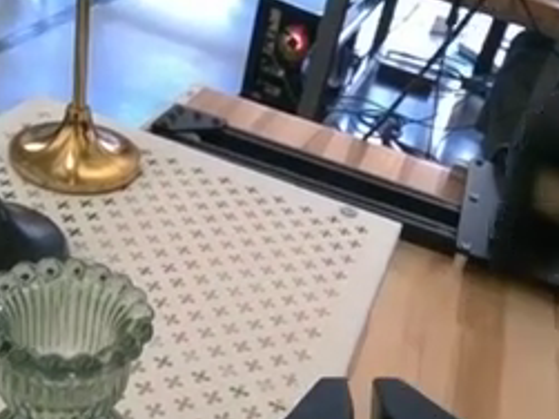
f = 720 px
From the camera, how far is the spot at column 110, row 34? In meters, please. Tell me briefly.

Approximately 3.24 metres.

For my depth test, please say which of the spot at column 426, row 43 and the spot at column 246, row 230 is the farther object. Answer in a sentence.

The spot at column 426, row 43 is the more distant one.

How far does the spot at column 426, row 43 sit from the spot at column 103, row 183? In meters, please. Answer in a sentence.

That's roughly 3.15 metres.

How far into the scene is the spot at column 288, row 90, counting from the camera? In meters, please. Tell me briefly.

2.52 metres.

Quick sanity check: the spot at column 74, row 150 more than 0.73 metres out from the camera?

No

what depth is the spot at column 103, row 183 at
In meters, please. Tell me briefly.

Around 0.38 metres.

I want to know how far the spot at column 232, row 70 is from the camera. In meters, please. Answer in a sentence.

It's 3.20 metres away.

